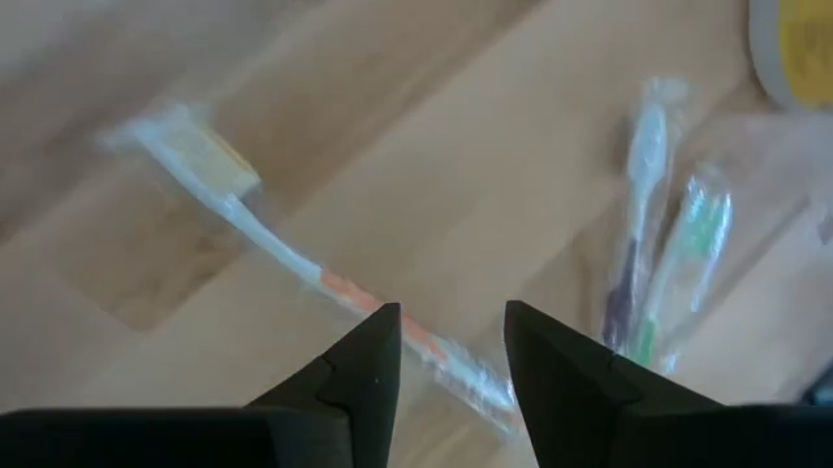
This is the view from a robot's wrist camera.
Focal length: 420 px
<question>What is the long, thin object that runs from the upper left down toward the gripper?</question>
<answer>It is a toothbrush with a white and orange handle, in a clear plastic wrapper.</answer>
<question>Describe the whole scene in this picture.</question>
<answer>A black two-fingered gripper is held over a brown surface where three toothbrushes in clear wrappers are lying. One is at the left and centre, and the other two are close together on the right. Part of a white and yellow object shows in the top right corner, and the picture is rather blurry.</answer>
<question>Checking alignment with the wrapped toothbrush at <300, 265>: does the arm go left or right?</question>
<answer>left</answer>
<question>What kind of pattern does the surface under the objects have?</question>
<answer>It looks like wood, with planks in lighter and darker shades of brown.</answer>
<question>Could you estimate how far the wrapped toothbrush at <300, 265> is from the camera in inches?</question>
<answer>5.9 inches</answer>
